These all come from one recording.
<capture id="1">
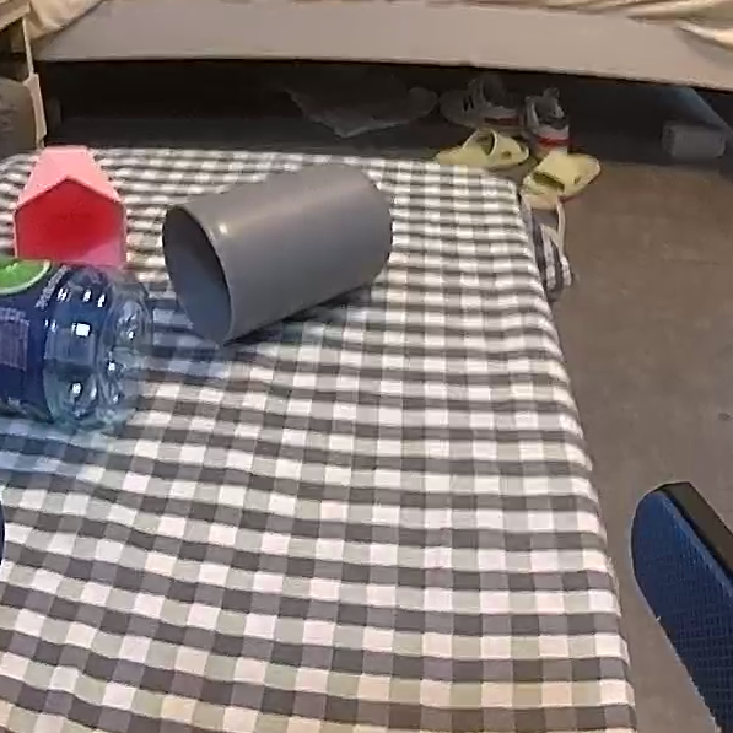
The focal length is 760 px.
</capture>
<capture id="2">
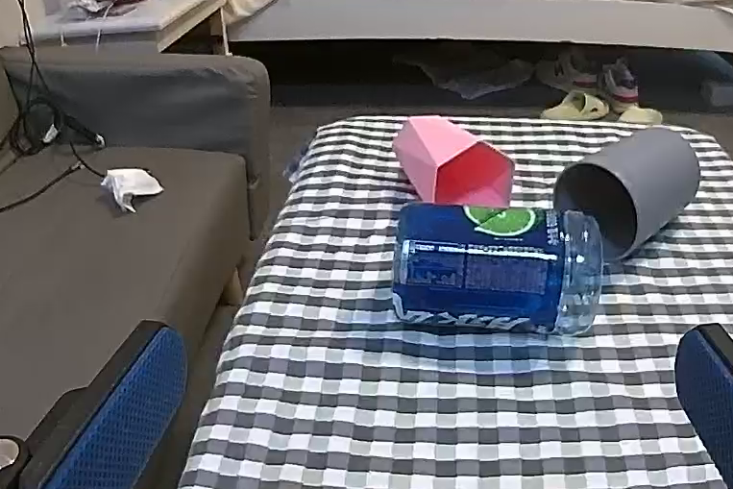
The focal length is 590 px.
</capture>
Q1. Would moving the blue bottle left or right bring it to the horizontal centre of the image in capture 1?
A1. right

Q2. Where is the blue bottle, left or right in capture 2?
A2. right

